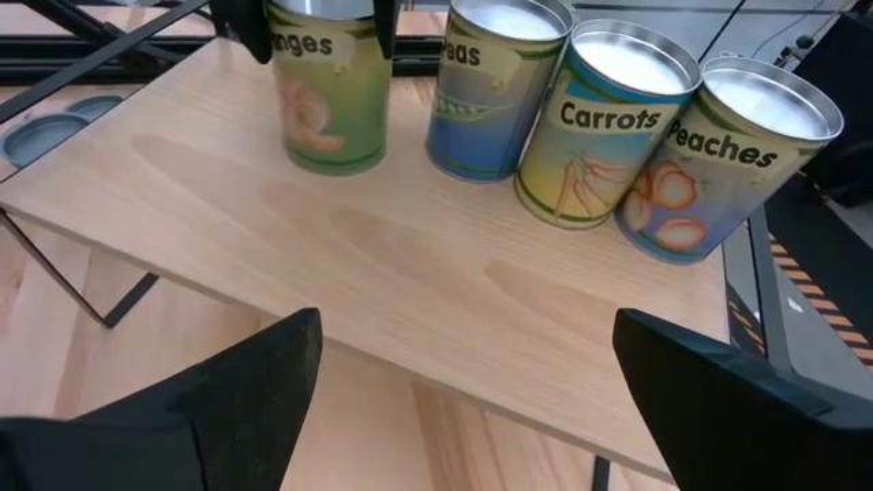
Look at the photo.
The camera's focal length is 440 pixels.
Determine the lateral and vertical displacement of the end effector required to align it with the silver-topped can @ x=759, y=122 in the gripper's own frame.
right: 14 cm / up: 4 cm
How far forward must the end effector still travel before its fingertips draw even with the silver-topped can @ x=759, y=122?
11 cm
